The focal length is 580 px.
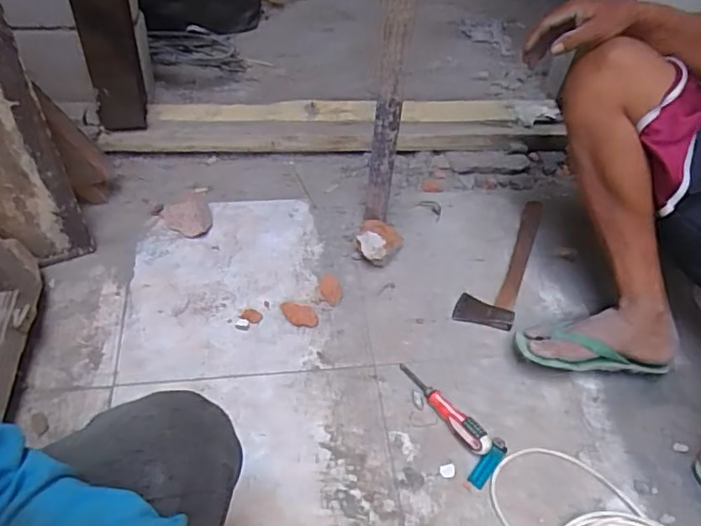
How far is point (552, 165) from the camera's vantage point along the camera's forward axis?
4.204 feet

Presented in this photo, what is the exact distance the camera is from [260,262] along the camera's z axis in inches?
41.51

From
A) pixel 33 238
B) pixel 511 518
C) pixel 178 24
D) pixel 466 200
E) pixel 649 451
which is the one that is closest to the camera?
pixel 511 518

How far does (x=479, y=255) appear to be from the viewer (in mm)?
1079

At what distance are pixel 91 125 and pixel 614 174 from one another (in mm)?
1001

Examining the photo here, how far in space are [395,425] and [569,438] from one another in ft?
0.841

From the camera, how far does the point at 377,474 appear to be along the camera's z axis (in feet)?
2.638

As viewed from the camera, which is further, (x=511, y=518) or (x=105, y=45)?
(x=105, y=45)

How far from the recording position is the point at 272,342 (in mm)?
936

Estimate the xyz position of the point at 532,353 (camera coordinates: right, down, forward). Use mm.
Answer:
(276, 137, 878)

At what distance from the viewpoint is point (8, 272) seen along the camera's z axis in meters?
0.856

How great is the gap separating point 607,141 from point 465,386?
42.1 cm

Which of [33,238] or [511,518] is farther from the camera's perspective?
[33,238]

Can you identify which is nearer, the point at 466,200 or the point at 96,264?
the point at 96,264

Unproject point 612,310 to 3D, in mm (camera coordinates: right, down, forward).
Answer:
(407, 74, 901)

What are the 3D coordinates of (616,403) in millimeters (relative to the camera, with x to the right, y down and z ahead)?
(416, 220, 905)

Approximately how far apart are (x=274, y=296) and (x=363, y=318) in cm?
15.8

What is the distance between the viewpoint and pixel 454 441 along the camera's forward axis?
0.834m

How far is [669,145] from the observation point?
80.8cm

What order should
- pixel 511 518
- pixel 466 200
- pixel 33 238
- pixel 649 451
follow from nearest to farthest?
pixel 511 518 < pixel 649 451 < pixel 33 238 < pixel 466 200

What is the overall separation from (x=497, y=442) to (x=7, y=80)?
875 millimetres

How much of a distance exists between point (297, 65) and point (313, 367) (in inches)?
36.11

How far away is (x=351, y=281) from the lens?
101.7cm
